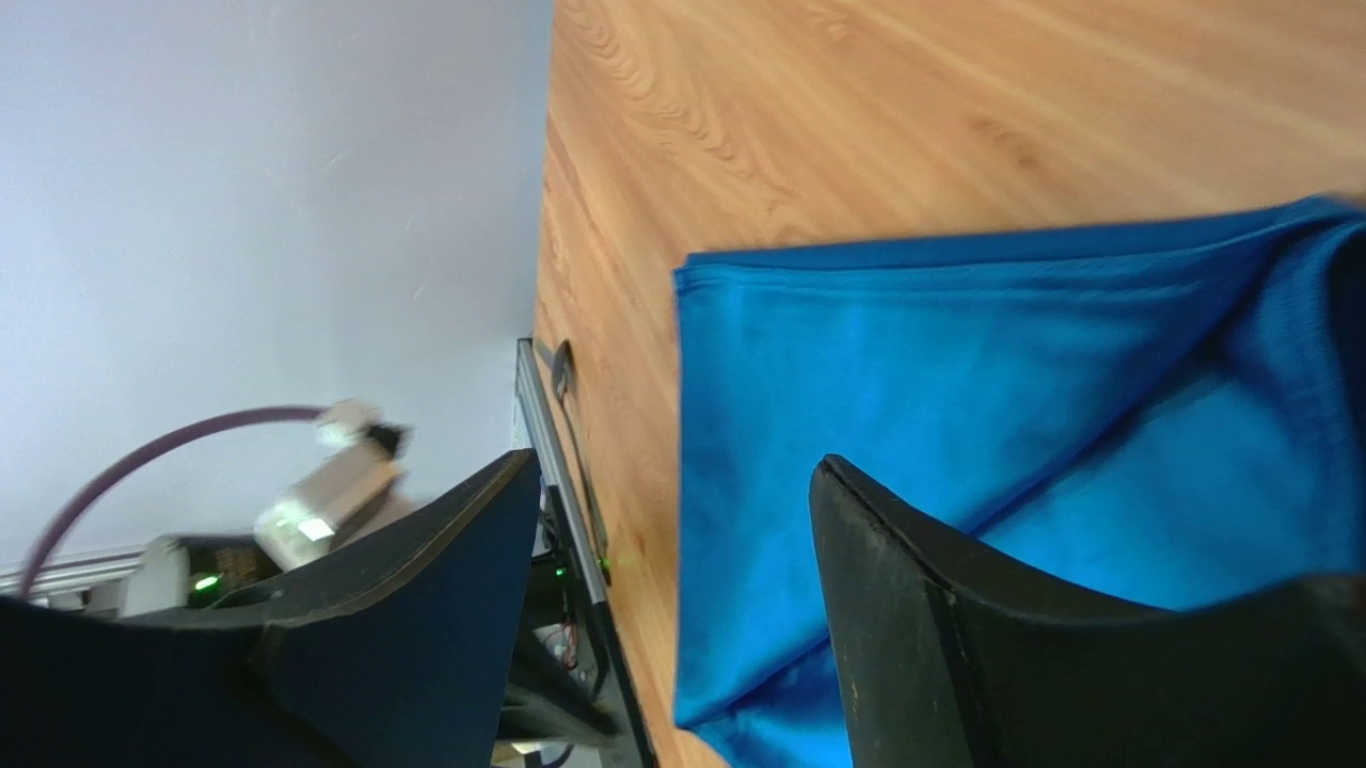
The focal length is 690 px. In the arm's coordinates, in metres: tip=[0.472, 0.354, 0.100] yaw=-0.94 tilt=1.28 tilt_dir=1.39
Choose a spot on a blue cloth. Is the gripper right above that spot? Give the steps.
Blue cloth: pixel (1083, 382)
Going straight down, the gripper lands at: (948, 431)
Error right in the image ~ 0.040 m
Error up in the image ~ 0.017 m
Image right, in the arm's axes = (cos(yaw), sin(yaw)) = (cos(-0.94), sin(-0.94)) = (0.590, -0.808)
Image up, in the arm's axes = (-sin(yaw), cos(yaw)) = (0.808, 0.590)
Move = error right * image right + error up * image up = 0.040 * (0.590, -0.808) + 0.017 * (0.808, 0.590) = (0.037, -0.022) m
Goal = tip + move = (0.472, 0.354) + (0.037, -0.022) = (0.509, 0.332) m
Length of the move = sqrt(0.037**2 + (-0.022)**2) = 0.043 m
Lined up (within 0.02 m)? 0.043 >= 0.02, so no
